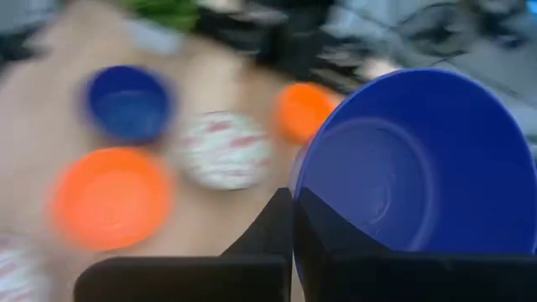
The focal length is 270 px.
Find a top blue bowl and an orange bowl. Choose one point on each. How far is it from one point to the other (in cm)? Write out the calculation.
Top blue bowl: at (129, 99), depth ~ 40.9 cm
Orange bowl: at (112, 196), depth ~ 34.7 cm
Offset in the image plane ~ 13.7 cm
Depth offset = 40.9 - 34.7 = 6.2 cm
Straight-line distance = sqrt(offset in the image plane**2 + depth offset**2) = sqrt(13.7**2 + 6.2**2) = 15.0 cm
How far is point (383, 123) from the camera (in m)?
0.15
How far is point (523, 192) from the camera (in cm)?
13.3
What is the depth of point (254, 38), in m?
0.54
